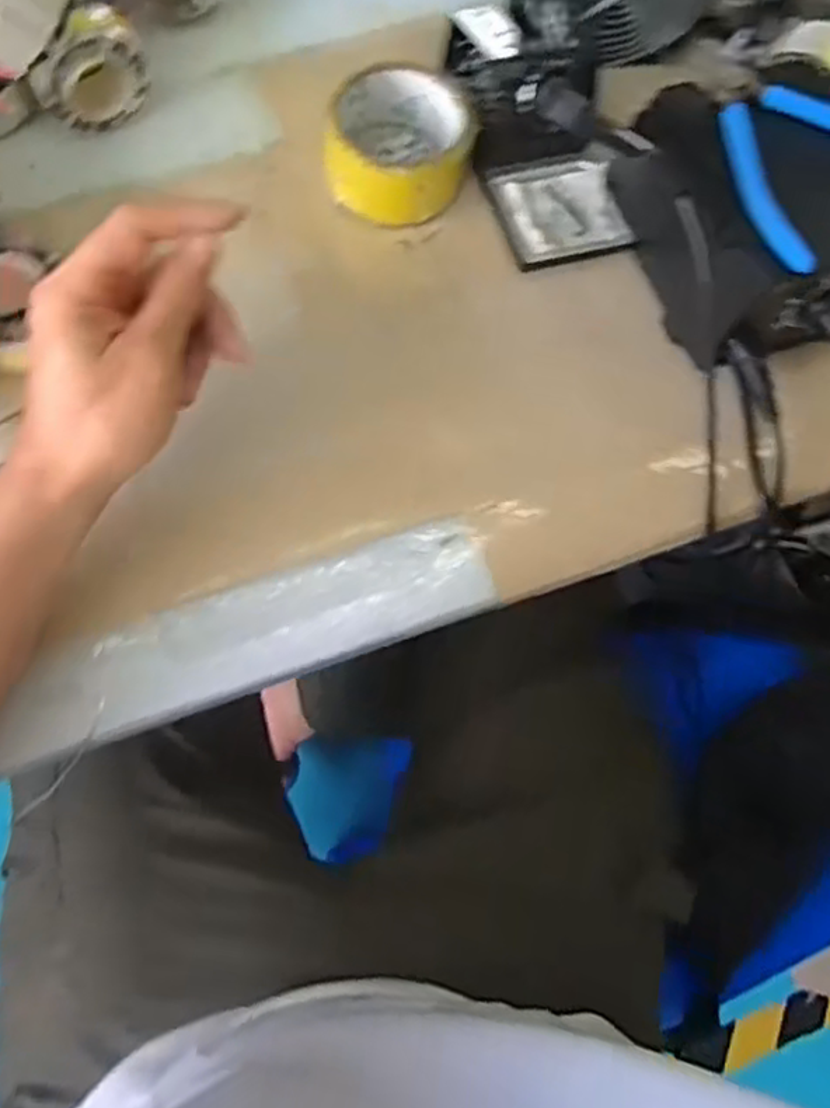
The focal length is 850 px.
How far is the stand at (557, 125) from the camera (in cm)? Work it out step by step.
Edge pixels: (499, 7), (573, 261)
Physical size ≈ 16.0 cm
Apparent size = sqrt((573 - 499)^2 + (261 - 7)^2) = 265 px
Depth = focal length * physical size / apparent size = 850 * 16.0 / 265 = 51.3 cm
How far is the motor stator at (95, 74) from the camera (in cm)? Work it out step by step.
Edge pixels: (124, 16), (55, 117)
Physical size ≈ 7.5 cm
Apparent size = sqrt((124 - 55)^2 + (117 - 16)^2) = 122 px
Depth = focal length * physical size / apparent size = 850 * 7.5 / 122 = 52.3 cm
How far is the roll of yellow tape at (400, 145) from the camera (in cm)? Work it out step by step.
Edge pixels: (400, 64), (400, 228)
Physical size ≈ 9.9 cm
Apparent size = 228 - 64 = 164 px
Depth = focal length * physical size / apparent size = 850 * 9.9 / 164 = 51.3 cm
